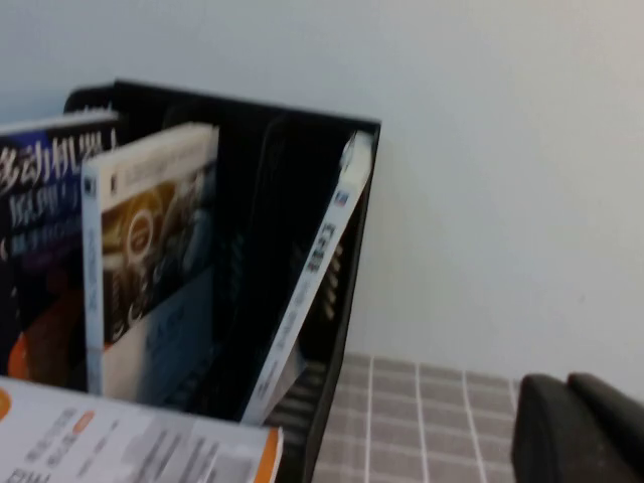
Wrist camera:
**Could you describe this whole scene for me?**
A black rack holding upright books stands on a surface marked with a grid of pale lines, against a plain light wall. A white item with an orange edge lies across the lower left, in front of the rack. A dark, blurry shape, probably part of the gripper, pokes in at the lower right.

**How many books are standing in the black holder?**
Three books

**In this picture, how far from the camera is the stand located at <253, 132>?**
52.7 centimeters

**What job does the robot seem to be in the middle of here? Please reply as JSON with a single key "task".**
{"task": "putting books into or taking them out of a black rack"}

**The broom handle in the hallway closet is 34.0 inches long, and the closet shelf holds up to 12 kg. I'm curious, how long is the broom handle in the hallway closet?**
The broom handle is 34.0 inches long.

